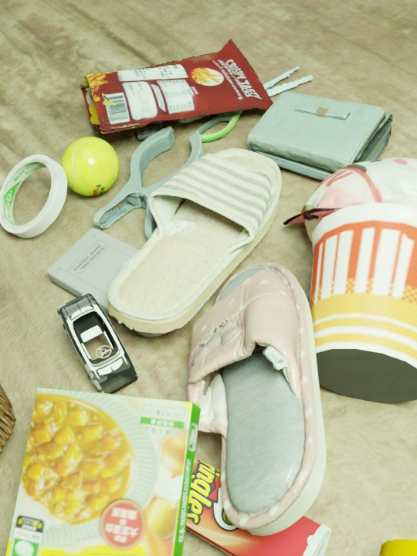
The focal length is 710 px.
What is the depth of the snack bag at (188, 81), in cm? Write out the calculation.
Opposite edges: (85, 100), (256, 73)
Actual size across the line of sight ≈ 20.5 cm
Size in pixels = √((256 - 85)² + (100 - 73)²) = 173 px
Distance = focal length · actual size / size in pixels = 710 · 20.5 / 173 = 84.1 cm
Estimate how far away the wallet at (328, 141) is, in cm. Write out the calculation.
Opposite edges: (253, 127), (383, 149)
Actual size across the line of sight ≈ 14.3 cm
Size in pixels = √((383 - 253)² + (149 - 127)²) = 132 px
Distance = focal length · actual size / size in pixels = 710 · 14.3 / 132 = 76.9 cm
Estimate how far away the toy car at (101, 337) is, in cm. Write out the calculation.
Opposite edges: (74, 298), (119, 389)
Actual size across the line of sight ≈ 9.1 cm
Size in pixels = √((119 - 74)² + (389 - 298)²) = 102 px
Distance = focal length · actual size / size in pixels = 710 · 9.1 / 102 = 63.3 cm
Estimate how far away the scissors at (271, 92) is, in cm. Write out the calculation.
Opposite edges: (198, 131), (313, 76)
Actual size across the line of sight ≈ 15.2 cm
Size in pixels = √((313 - 198)² + (131 - 76)²) = 127 px
Distance = focal length · actual size / size in pixels = 710 · 15.2 / 127 = 85.0 cm
